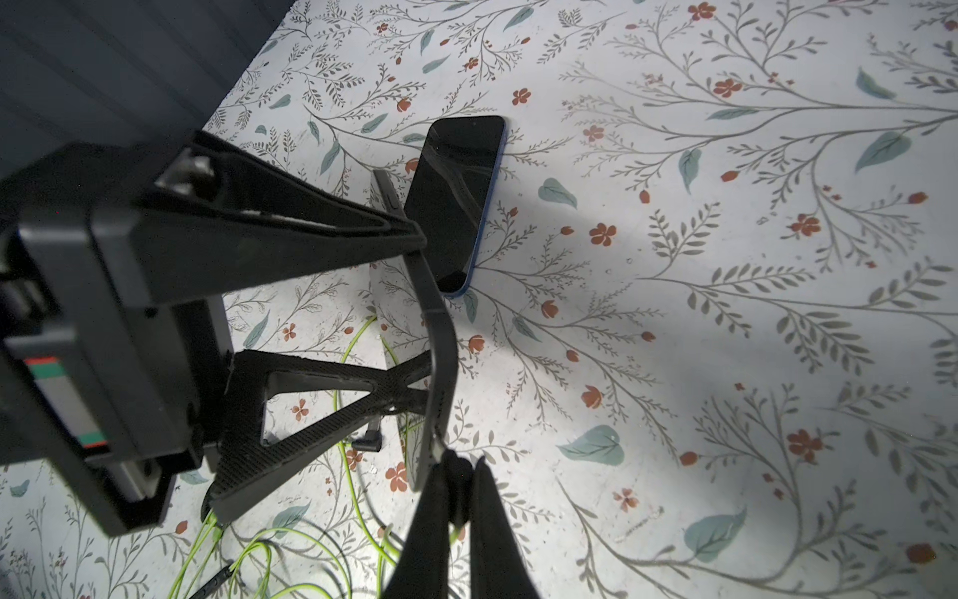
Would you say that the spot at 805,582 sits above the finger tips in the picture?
No.

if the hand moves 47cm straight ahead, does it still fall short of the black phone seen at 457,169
No.

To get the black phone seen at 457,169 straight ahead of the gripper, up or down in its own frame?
Up.

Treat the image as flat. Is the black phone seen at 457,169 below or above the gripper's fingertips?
Above.

